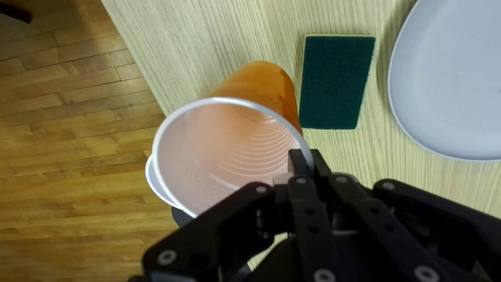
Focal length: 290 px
### The sponge, length end to end?
[A] 197 mm
[B] 107 mm
[B]

### Could you tell me the width of the sponge?
[A] 69 mm
[B] 47 mm
[A]

### How far away does the cup at (227, 137) sit from the point where this was shot?
[A] 894 mm
[B] 446 mm
[C] 222 mm
[D] 111 mm
[C]

